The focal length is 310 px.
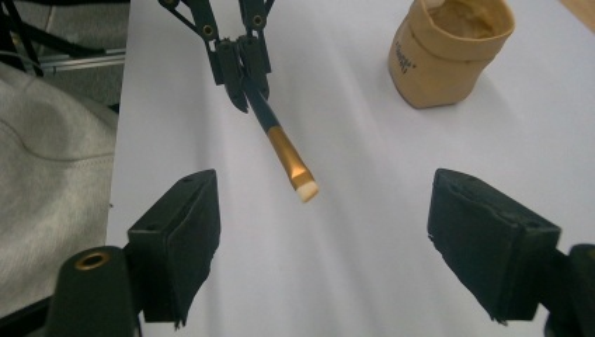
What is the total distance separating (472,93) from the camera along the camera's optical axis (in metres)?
0.29

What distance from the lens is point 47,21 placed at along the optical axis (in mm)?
1354

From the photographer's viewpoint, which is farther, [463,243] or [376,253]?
[376,253]

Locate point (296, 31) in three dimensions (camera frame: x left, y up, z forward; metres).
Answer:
(0.000, 0.146, 0.325)

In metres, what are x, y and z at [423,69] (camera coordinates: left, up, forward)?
(-0.101, 0.080, 0.245)

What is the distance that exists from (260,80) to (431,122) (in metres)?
0.17

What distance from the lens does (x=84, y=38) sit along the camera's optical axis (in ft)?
4.29

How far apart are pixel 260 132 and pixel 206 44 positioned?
0.10 m

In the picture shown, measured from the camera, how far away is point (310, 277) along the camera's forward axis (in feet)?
0.67

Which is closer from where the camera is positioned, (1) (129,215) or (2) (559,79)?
(1) (129,215)

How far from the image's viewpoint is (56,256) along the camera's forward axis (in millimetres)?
216

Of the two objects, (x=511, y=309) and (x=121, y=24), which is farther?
(x=121, y=24)

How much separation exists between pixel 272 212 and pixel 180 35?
0.721ft

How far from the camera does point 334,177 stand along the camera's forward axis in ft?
0.79

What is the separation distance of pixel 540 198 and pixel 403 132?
4.57 inches

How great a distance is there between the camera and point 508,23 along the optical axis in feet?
0.73

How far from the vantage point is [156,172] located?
0.24 meters

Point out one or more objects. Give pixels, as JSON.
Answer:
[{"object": "brush", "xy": [285, 149]}]
